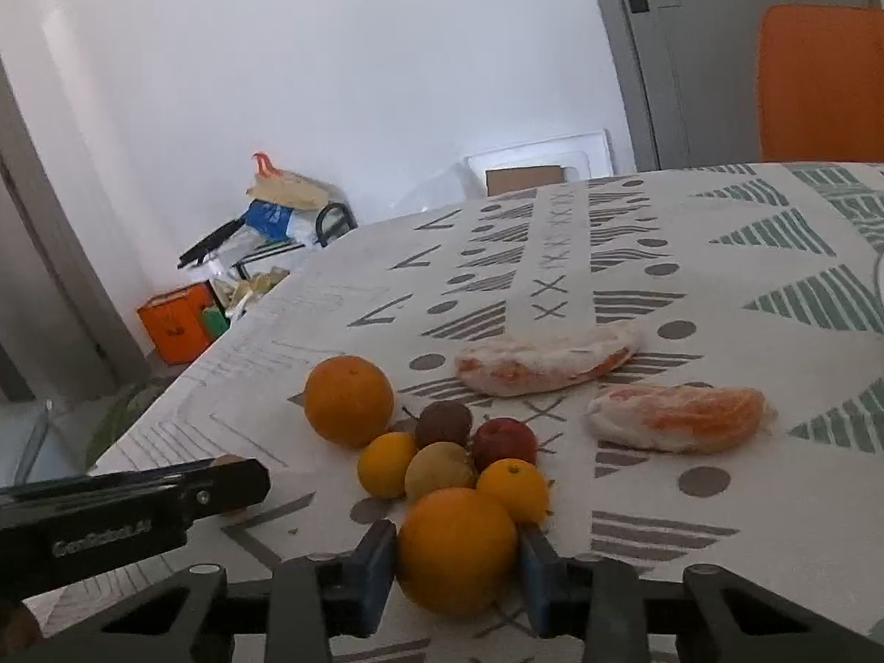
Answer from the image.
Prompt: If the large orange at 349,400 were turned to face the small orange fruit at 514,482, would it be facing to the right or left in the photo?
Response: right

Prompt: Once the picture is given a quarter turn to the left, is the large orange at 349,400 positioned higher or lower than the small orange fruit at 514,482?
Response: lower

